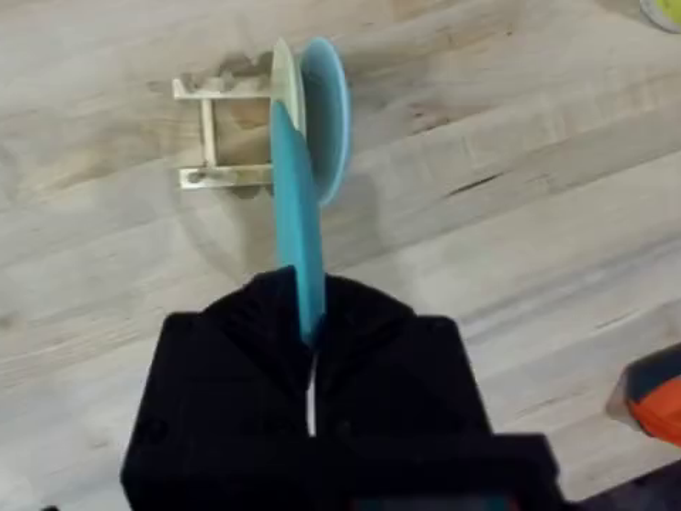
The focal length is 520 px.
Depth check: which is nearer the camera, point 149,246 or point 536,320?
point 149,246
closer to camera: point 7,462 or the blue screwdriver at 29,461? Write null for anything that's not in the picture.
null
